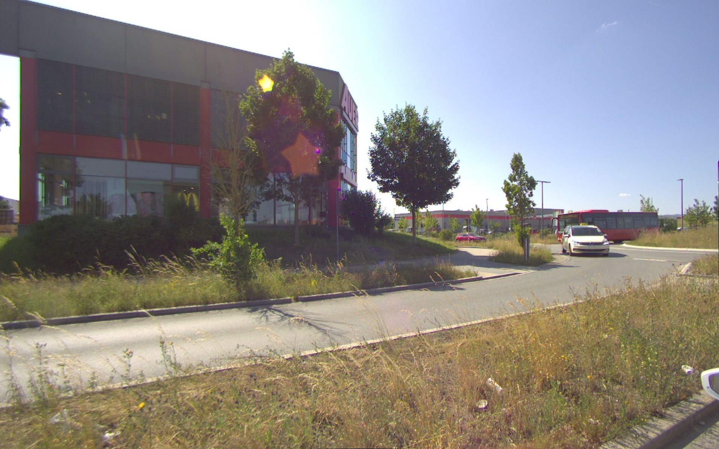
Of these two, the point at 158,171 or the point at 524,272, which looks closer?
the point at 524,272

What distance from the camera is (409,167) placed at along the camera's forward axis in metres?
20.5

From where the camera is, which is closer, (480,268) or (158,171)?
(480,268)

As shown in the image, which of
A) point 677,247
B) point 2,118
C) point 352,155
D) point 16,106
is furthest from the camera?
point 352,155

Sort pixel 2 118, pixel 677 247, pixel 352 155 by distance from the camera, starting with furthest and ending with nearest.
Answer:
pixel 352 155 → pixel 677 247 → pixel 2 118

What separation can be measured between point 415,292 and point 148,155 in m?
18.1

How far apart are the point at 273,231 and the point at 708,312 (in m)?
19.1

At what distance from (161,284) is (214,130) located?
395cm

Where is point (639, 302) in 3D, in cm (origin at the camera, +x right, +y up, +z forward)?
(412, -108, 548)

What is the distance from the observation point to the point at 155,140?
68.1 ft

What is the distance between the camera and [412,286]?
10.5 meters

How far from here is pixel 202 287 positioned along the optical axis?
28.9 feet

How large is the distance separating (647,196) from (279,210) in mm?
70401

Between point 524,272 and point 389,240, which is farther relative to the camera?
point 389,240

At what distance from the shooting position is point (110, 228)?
12.4 metres

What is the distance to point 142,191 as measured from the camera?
2093 cm

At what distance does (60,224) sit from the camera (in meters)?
12.2

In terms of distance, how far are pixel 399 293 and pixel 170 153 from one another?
57.4ft

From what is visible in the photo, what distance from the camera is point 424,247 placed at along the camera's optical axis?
21.8 m

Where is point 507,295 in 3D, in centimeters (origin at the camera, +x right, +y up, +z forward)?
(333, -150, 842)

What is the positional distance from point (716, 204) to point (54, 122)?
92.7 feet

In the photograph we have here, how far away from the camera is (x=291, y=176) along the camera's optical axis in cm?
1789

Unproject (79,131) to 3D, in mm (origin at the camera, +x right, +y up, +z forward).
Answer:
(-14620, 4788, 19091)
